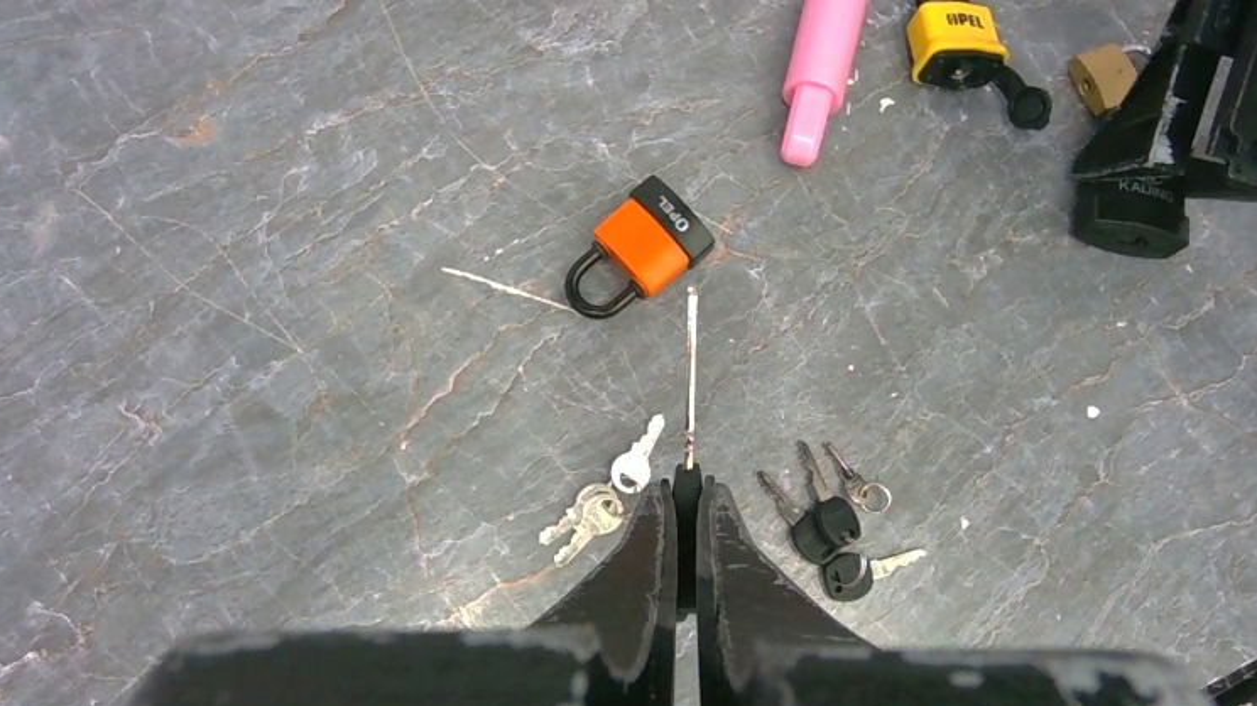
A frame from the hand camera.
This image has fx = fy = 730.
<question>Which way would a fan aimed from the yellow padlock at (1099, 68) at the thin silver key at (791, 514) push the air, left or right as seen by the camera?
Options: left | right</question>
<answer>left</answer>
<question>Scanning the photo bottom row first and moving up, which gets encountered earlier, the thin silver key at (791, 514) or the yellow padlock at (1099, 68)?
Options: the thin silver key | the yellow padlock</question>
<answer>the thin silver key</answer>
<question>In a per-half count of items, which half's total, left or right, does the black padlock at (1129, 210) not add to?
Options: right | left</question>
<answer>left</answer>
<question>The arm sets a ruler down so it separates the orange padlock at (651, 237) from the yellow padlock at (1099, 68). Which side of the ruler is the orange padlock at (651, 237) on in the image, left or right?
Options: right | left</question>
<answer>left</answer>
